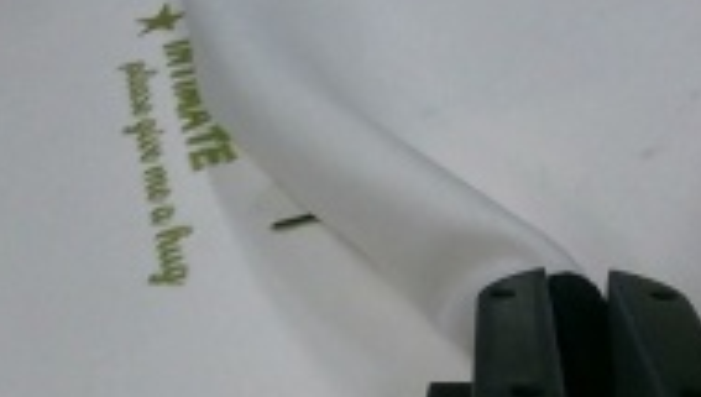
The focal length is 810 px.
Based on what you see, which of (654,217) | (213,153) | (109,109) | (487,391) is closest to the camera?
(487,391)

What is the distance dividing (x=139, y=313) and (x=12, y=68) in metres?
0.12

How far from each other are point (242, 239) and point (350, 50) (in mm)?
51

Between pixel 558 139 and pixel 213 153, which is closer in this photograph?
pixel 558 139

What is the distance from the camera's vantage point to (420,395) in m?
0.15

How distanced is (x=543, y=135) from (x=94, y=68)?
15.4 centimetres

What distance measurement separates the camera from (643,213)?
14.0 centimetres

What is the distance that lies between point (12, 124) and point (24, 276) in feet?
0.22

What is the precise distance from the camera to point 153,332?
0.18 metres

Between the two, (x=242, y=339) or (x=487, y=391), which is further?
(x=242, y=339)

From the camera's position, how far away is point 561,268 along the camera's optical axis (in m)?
0.11

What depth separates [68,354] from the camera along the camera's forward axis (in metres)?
0.18

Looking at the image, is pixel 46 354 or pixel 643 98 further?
pixel 46 354

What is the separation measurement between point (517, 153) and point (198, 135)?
9.8cm

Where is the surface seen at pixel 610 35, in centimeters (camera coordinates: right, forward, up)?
(5.9, 18.1, 3.7)

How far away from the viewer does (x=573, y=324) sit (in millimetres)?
93

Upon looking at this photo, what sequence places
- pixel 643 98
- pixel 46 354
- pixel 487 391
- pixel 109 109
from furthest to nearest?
pixel 109 109
pixel 46 354
pixel 643 98
pixel 487 391

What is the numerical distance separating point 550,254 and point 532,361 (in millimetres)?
35

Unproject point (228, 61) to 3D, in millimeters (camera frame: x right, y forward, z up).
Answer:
(-27, 197, 31)

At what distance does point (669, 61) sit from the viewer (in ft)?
0.56

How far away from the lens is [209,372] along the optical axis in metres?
0.17

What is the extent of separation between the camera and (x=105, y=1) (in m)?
0.30

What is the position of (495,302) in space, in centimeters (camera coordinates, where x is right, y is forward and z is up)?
(1.7, 9.1, -1.2)
